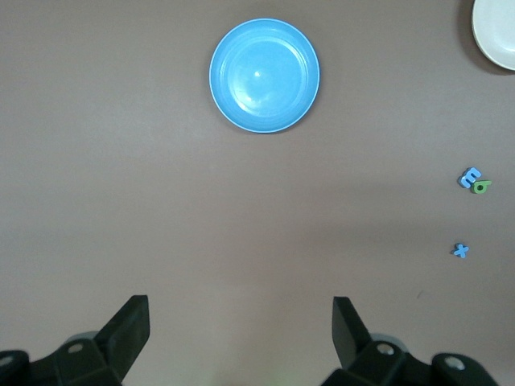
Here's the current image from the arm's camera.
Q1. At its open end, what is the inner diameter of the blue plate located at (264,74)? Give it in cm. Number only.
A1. 18.6

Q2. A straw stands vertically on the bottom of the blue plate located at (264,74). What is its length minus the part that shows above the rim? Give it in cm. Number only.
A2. 1.5

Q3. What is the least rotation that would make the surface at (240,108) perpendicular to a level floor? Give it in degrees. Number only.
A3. 79

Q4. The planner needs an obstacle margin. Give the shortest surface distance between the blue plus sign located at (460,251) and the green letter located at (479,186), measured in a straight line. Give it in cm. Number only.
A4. 10.2

